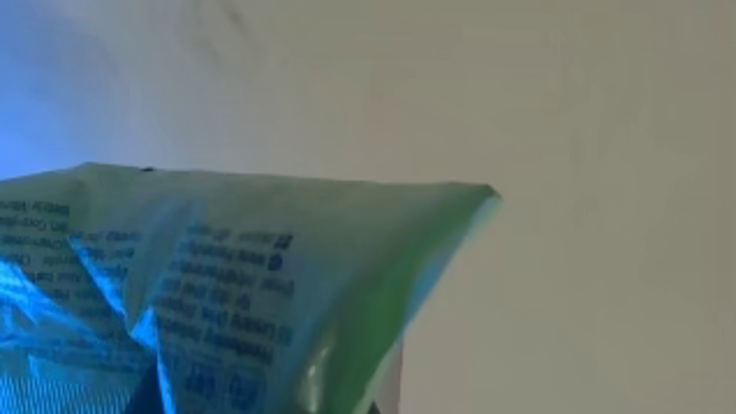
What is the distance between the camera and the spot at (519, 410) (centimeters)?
around 21.2 centimeters
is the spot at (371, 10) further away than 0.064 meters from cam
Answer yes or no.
yes
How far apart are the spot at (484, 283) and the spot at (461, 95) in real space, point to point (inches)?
around 2.0 inches
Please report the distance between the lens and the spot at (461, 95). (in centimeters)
around 15.8 centimeters
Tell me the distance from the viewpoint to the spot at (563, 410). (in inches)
around 8.4 inches
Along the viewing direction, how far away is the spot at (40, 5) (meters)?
around 0.142 meters
